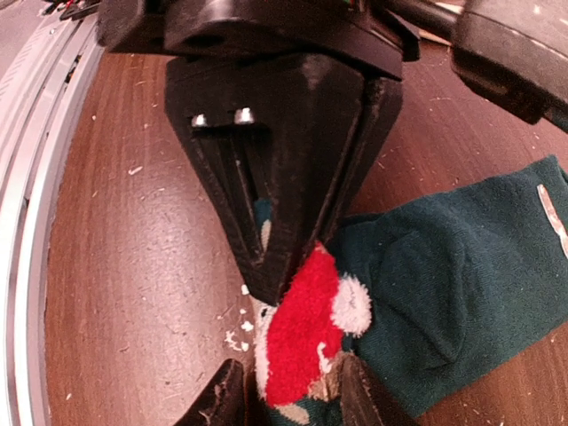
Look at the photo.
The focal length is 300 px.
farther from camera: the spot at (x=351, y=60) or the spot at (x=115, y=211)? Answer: the spot at (x=115, y=211)
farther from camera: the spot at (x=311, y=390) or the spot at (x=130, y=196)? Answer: the spot at (x=130, y=196)
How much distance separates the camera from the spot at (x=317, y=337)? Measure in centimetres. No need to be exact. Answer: 8 centimeters
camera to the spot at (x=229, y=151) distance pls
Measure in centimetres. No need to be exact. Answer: 10 centimeters
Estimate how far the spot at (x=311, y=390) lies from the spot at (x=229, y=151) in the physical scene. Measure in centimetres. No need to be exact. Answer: 8 centimeters
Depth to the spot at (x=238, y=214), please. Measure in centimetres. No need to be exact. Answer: 10 centimeters
